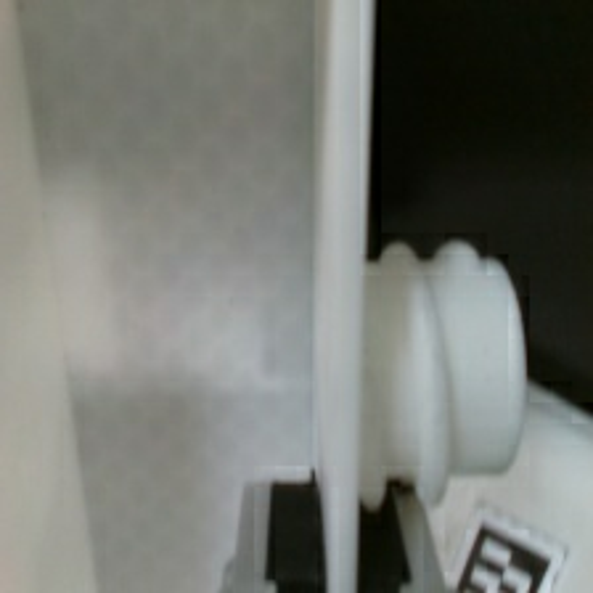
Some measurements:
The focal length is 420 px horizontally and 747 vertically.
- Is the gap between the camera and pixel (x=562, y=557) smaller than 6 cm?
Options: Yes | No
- No
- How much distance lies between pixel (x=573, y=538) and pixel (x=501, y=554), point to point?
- 1.8 cm
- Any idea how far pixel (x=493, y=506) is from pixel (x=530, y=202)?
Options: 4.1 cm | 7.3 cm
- 4.1 cm
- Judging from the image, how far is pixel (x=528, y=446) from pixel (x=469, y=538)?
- 1.8 cm
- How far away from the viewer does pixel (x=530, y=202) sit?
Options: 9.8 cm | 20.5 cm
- 9.8 cm
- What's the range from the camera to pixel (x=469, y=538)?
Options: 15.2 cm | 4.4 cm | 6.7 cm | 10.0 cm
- 10.0 cm
